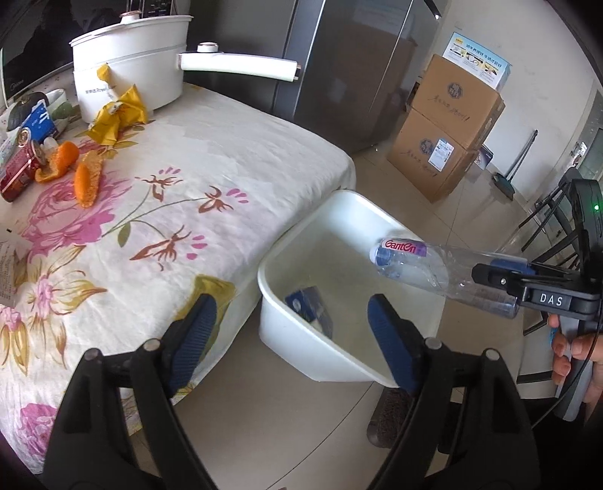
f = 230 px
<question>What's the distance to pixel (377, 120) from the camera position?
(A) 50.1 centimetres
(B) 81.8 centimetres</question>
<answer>(B)</answer>
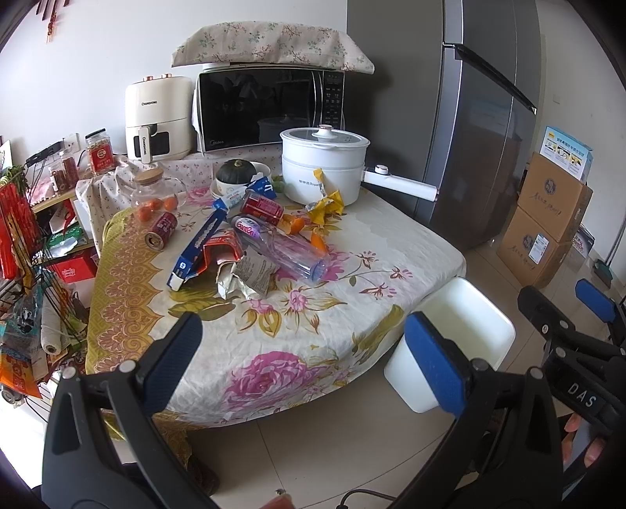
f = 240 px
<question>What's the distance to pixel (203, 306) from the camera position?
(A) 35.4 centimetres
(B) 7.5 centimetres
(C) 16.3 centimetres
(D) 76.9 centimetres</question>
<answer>(A)</answer>
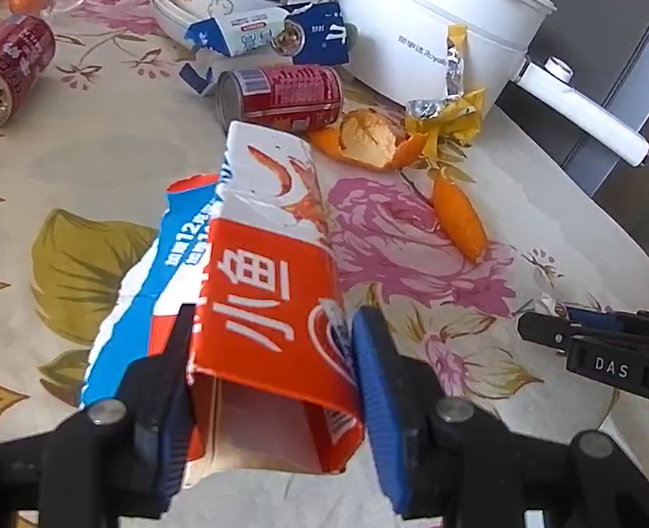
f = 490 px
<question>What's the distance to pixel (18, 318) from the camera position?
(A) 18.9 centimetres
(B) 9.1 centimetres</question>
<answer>(A)</answer>
